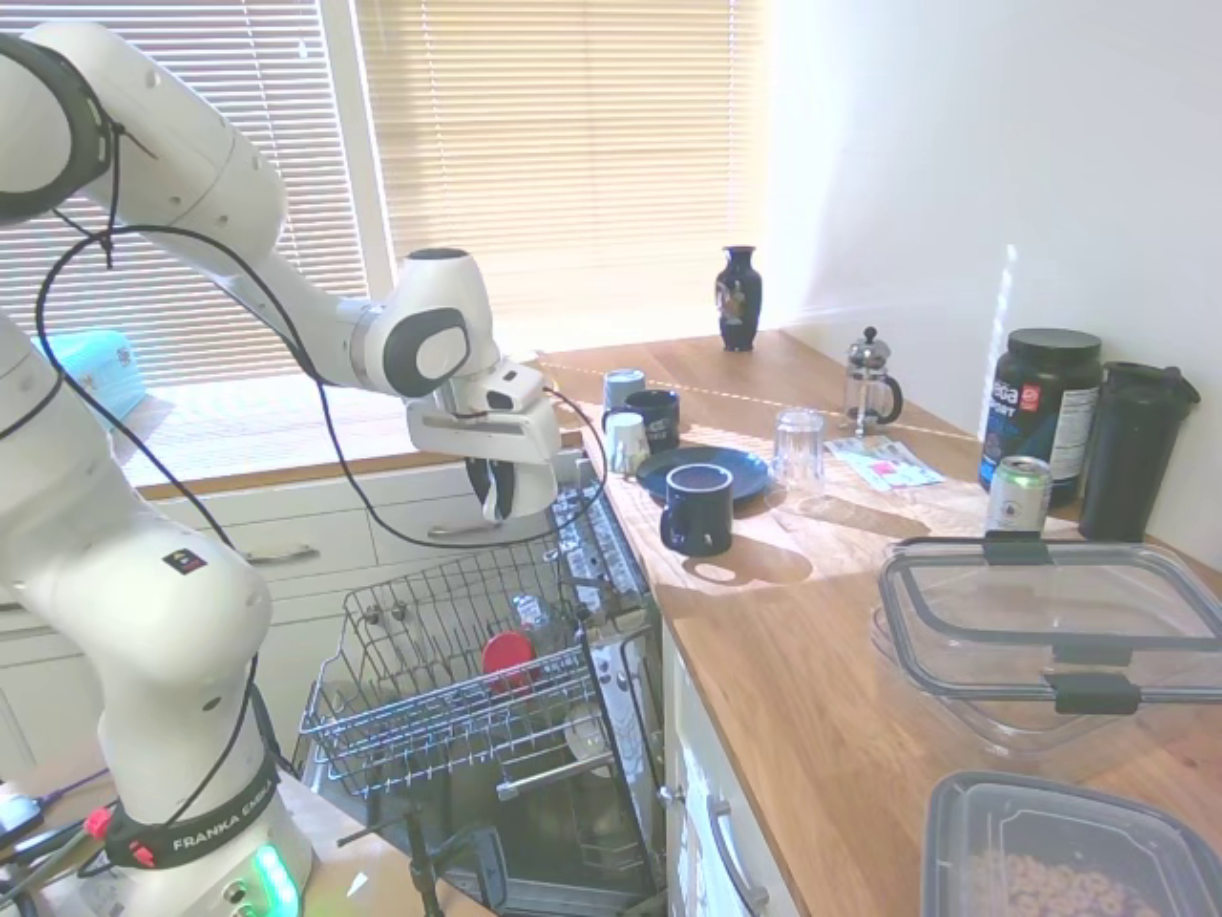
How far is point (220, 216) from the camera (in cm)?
54.6
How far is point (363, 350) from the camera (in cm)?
73.0
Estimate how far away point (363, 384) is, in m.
0.76
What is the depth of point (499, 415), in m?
0.85
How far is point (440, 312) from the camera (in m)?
0.76
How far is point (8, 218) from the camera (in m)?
0.40
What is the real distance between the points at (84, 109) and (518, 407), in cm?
46.7
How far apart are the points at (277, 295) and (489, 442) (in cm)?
27.9
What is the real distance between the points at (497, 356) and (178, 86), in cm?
39.8
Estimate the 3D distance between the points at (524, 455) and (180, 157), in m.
0.46
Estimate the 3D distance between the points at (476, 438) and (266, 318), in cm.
26.5
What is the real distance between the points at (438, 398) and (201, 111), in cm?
38.1
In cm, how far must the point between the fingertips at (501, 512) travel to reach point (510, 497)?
2.9
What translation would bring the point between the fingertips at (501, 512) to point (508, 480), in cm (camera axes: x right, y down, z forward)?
1.4, -4.3, -3.4
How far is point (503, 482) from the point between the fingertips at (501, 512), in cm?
6.3
